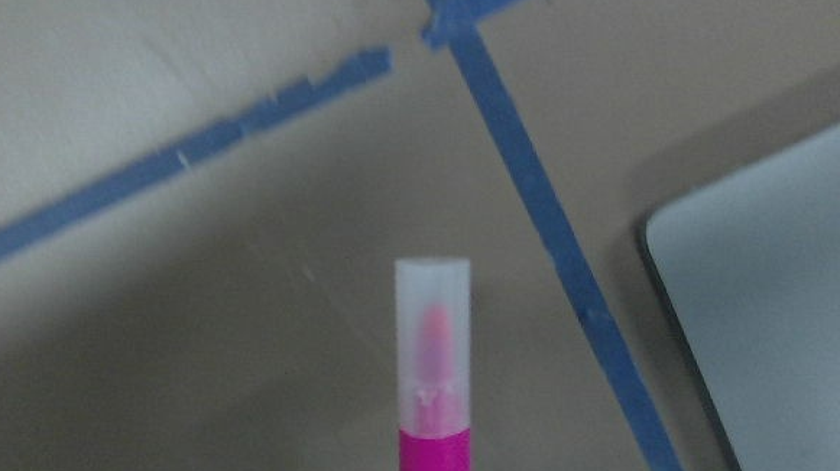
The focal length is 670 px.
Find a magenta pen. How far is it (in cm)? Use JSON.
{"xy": [433, 286], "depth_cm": 13.9}
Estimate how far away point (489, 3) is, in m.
0.199
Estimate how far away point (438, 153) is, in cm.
20.5
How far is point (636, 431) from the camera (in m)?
0.220
